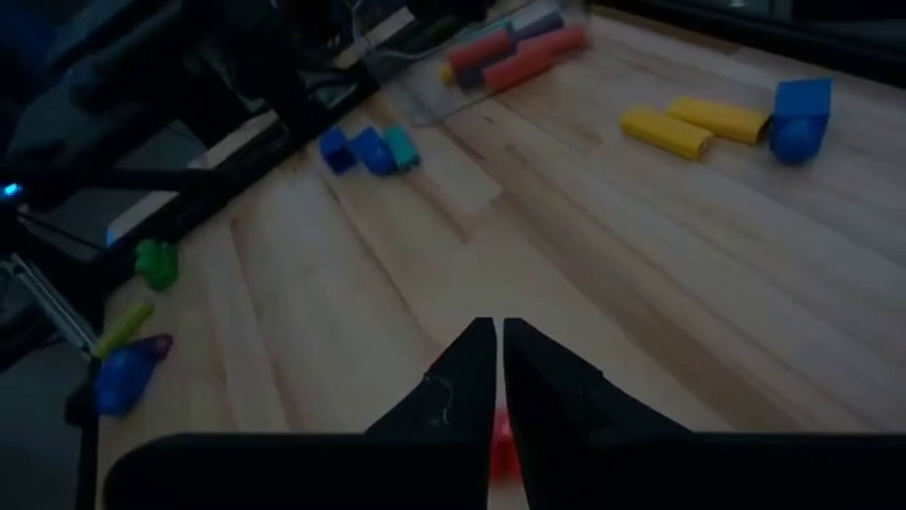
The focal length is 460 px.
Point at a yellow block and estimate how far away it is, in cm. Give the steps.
Location: (734, 122)
Edge pixels: (669, 107), (764, 130)
Size in the image = sqrt((764 - 669)**2 + (130 - 107)**2) = 98 px
Physical size ~ 7.6 cm
Distance = focal length * physical size / size in the image = 460 * 7.6 / 98 = 35.7 cm
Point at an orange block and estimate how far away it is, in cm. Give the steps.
Location: (524, 65)
Edge pixels: (485, 84), (550, 52)
Size in the image = sqrt((550 - 485)**2 + (84 - 52)**2) = 72 px
Physical size ~ 8.2 cm
Distance = focal length * physical size / size in the image = 460 * 8.2 / 72 = 52.4 cm
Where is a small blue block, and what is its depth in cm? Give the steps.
Location: (337, 156)
Edge pixels: (327, 133), (345, 170)
Size in the image = sqrt((345 - 327)**2 + (170 - 133)**2) = 41 px
Physical size ~ 5.1 cm
Distance = focal length * physical size / size in the image = 460 * 5.1 / 41 = 57.2 cm
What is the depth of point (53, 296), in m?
0.542
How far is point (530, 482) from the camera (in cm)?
8.1
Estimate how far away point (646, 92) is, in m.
0.438
